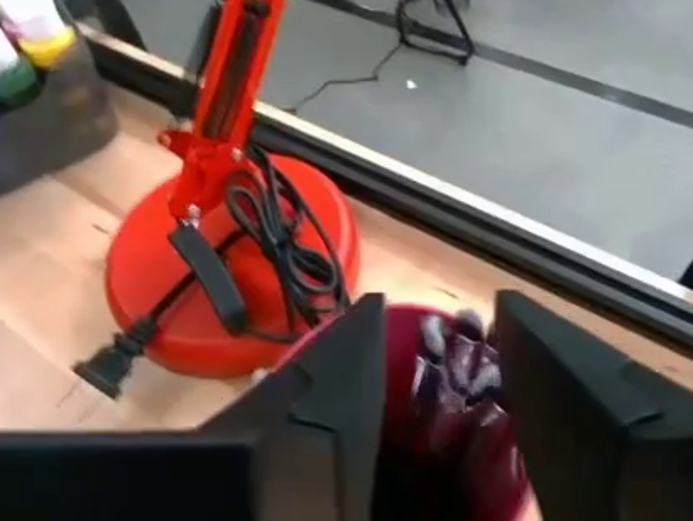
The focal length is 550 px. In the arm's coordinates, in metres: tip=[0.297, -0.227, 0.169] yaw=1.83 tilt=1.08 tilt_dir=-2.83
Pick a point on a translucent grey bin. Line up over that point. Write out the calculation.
Translucent grey bin: pixel (60, 129)
Spot straight below the gripper: (454, 420)
Offset right in the image ≈ -0.258 m
Offset up in the image ≈ 0.235 m
Image right, in the arm's axes = (cos(yaw), sin(yaw)) = (cos(1.83), sin(1.83)) = (-0.256, 0.967)
Image up, in the arm's axes = (-sin(yaw), cos(yaw)) = (-0.967, -0.256)
Move = offset right × image right + offset up × image up = -0.258 × (-0.256, 0.967) + 0.235 × (-0.967, -0.256) = (-0.161, -0.310) m
New position = tip + move = (0.297, -0.227) + (-0.161, -0.310) = (0.136, -0.537) m
Distance to move = √((-0.161)² + (-0.310)²) = 0.349 m
Lined up before moving (within 0.02 m)? 0.349 ≥ 0.02, so no
